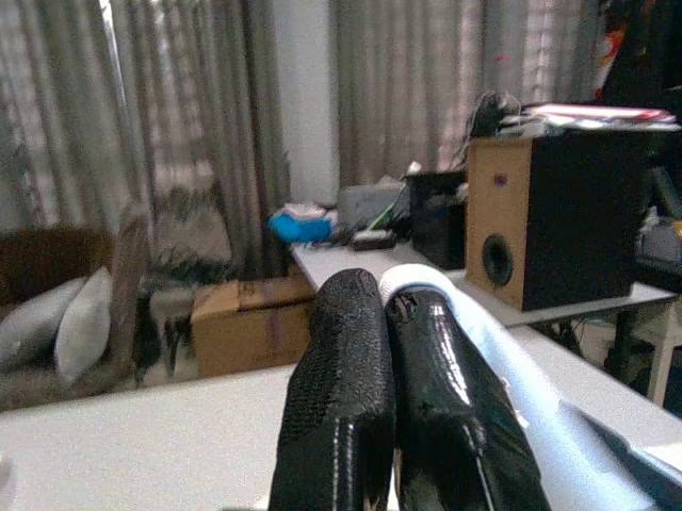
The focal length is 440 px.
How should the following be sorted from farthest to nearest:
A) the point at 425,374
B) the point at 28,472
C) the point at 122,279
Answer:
1. the point at 122,279
2. the point at 28,472
3. the point at 425,374

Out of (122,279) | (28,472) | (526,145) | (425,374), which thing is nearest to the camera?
(425,374)

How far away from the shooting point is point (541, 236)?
80.1 centimetres

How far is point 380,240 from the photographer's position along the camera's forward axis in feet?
4.338

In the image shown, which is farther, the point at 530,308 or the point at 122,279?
the point at 122,279

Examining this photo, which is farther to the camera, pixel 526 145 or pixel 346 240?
pixel 346 240

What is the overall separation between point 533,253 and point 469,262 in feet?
0.706

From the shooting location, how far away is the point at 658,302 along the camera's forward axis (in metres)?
0.861

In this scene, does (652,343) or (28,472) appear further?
(652,343)

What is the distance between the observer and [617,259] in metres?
0.842

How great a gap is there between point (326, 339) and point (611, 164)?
90.5 cm

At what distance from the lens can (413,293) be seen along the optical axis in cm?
8.4

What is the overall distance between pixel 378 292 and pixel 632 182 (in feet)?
3.018

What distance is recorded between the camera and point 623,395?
1.881 ft

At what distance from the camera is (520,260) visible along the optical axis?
2.705 feet

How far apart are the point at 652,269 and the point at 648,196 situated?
0.518 feet

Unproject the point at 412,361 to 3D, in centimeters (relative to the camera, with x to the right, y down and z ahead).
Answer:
(1.1, 1.5, 6.7)

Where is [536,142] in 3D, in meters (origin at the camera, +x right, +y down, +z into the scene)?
(0.344, -0.215, 0.767)

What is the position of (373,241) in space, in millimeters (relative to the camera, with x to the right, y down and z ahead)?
(89, -62, 1321)

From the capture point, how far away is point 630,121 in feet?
2.597

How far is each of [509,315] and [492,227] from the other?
0.191 metres

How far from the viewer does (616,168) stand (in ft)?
2.632
